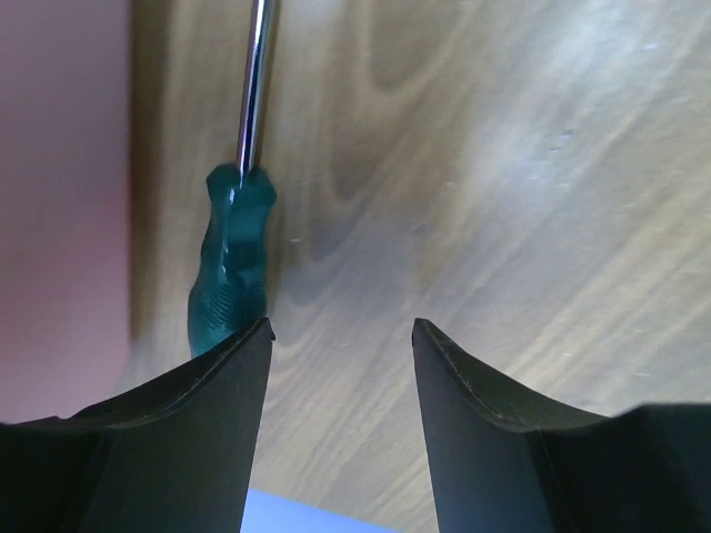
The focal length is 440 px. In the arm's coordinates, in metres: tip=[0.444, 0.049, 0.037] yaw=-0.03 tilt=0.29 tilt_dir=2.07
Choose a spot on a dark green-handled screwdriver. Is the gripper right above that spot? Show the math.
Dark green-handled screwdriver: pixel (228, 297)
Where the gripper would land: (348, 294)
Offset right in the picture ~ -0.036 m
Offset up in the picture ~ 0.012 m
Picture right, in the arm's axes = (cos(yaw), sin(yaw)) = (cos(-0.03), sin(-0.03)) = (1.000, -0.030)
Picture up, in the arm's axes = (-sin(yaw), cos(yaw)) = (0.030, 1.000)
Move = offset right * picture right + offset up * picture up = -0.036 * (1.000, -0.030) + 0.012 * (0.030, 1.000) = (-0.036, 0.013) m
Goal = tip + move = (0.444, 0.049) + (-0.036, 0.013) = (0.408, 0.062) m
Length of the move = sqrt((-0.036)**2 + 0.013**2) = 0.038 m
Lined up (within 0.02 m)? 0.038 >= 0.02, so no
